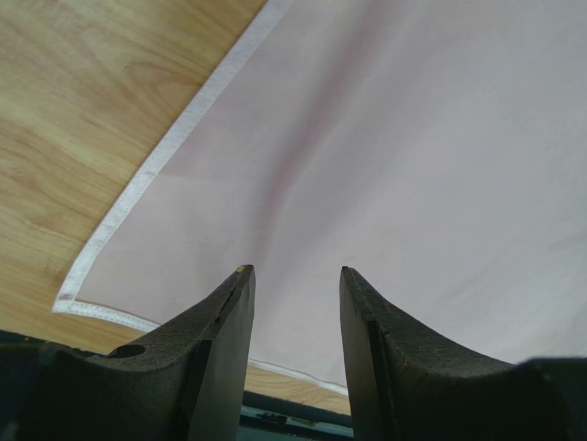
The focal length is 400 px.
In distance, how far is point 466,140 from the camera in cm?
22.5

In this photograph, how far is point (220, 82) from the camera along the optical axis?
17.6cm

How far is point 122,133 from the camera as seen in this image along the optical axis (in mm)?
178

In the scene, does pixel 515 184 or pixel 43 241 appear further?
pixel 515 184

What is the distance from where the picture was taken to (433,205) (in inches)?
9.70

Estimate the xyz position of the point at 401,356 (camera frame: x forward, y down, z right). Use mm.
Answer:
(69, 24, 19)

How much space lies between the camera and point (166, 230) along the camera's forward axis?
0.692 feet

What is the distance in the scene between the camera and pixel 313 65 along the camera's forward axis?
7.16 inches

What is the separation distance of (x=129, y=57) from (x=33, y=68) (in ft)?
0.12

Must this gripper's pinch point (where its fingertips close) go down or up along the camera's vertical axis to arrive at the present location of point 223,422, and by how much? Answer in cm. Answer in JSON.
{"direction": "down", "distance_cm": 2.4}

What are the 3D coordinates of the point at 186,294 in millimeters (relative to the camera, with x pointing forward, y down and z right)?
(239, 45, -64)

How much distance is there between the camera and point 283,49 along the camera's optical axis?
0.573 feet

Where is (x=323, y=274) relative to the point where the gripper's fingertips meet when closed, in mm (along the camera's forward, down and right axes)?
(108, 15, 18)

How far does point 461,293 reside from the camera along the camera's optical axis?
30.5 centimetres

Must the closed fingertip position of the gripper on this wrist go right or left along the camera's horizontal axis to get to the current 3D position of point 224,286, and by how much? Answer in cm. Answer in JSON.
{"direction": "left", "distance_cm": 2.2}

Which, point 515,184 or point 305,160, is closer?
point 305,160

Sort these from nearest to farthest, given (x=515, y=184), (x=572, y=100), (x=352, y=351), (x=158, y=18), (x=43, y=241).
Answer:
(x=352, y=351) < (x=158, y=18) < (x=43, y=241) < (x=572, y=100) < (x=515, y=184)

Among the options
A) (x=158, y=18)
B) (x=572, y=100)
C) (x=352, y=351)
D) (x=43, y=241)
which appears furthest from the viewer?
(x=572, y=100)

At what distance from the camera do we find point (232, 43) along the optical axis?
0.17 m

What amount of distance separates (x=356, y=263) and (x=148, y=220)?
0.13 m

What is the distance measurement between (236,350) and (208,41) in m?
0.13

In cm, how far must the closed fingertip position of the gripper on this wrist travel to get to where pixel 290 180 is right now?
7.6

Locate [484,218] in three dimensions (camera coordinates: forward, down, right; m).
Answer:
(0.264, -0.001, 0.129)

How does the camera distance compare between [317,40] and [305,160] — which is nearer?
[317,40]

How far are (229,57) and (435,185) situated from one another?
0.460 feet

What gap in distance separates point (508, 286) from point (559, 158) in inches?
4.44

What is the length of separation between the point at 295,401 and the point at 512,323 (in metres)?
0.20
